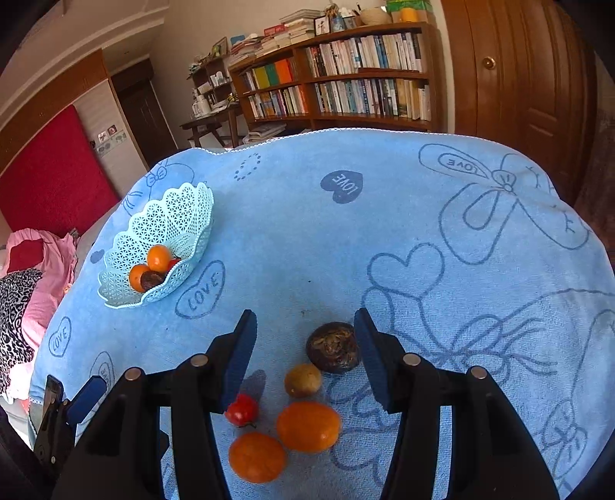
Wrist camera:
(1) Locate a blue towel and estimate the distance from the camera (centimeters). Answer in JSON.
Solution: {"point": [384, 215], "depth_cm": 26.0}
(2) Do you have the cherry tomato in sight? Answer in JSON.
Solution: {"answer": true}
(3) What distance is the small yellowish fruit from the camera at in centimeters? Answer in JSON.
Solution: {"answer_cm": 14.5}
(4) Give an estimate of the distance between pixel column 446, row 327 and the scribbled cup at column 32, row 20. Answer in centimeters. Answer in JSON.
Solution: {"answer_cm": null}
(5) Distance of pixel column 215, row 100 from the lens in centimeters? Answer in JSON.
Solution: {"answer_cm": 205.3}
